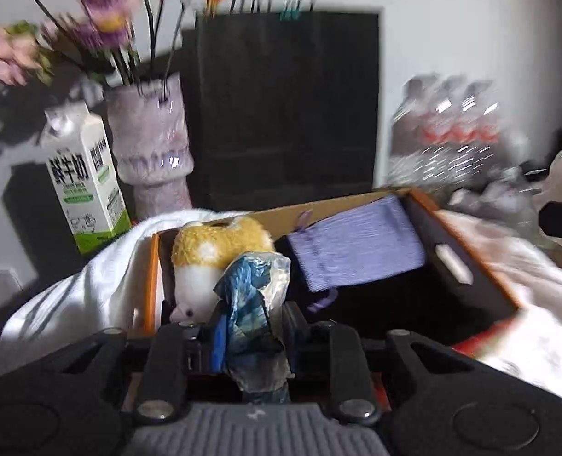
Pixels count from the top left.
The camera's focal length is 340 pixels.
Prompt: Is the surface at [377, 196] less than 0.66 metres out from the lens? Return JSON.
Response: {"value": true}

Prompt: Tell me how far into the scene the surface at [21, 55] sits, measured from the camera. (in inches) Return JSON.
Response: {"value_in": 10.0}

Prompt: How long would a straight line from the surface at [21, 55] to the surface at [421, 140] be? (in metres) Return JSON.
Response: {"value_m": 0.610}

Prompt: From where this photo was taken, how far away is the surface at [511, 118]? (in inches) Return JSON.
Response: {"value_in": 22.6}

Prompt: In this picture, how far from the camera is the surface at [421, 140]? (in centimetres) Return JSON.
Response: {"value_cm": 56.2}

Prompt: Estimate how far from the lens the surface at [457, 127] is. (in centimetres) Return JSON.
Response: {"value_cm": 53.8}

